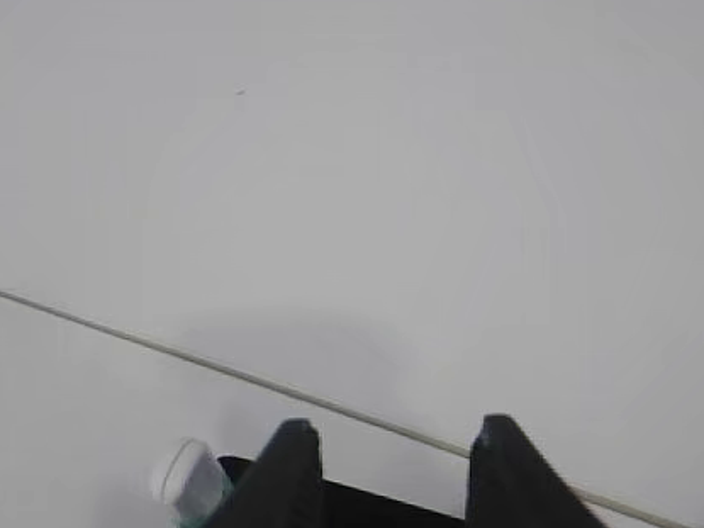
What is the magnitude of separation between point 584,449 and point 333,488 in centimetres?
15.0

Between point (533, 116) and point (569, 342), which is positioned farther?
point (533, 116)

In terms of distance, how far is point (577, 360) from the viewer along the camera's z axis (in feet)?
1.157

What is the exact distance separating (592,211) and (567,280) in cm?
5.0

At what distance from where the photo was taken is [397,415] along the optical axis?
33.6cm

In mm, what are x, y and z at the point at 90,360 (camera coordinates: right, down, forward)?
(-108, 40, 353)

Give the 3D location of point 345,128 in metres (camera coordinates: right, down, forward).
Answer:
(-0.004, -0.073, 0.451)

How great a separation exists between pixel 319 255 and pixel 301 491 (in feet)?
0.974

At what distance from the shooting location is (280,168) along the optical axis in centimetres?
43.0

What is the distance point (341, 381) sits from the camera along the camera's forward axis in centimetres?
34.7

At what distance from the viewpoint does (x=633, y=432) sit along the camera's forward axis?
330 millimetres

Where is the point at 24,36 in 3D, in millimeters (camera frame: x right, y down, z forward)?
(-190, -132, 502)

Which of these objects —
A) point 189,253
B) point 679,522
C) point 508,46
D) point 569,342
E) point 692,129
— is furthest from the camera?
point 508,46

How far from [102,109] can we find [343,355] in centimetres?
20.7

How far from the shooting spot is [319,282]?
38.1 centimetres

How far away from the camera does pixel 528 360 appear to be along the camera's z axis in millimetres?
353

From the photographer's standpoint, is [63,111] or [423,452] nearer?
[423,452]

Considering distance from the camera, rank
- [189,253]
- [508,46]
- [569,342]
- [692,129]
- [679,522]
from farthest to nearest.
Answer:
[508,46]
[692,129]
[189,253]
[569,342]
[679,522]

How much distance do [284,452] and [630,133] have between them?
0.392m

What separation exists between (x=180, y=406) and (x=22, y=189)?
15.4cm

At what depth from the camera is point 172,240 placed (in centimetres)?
39.8

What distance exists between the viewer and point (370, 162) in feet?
1.423

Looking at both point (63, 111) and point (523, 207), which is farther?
point (63, 111)
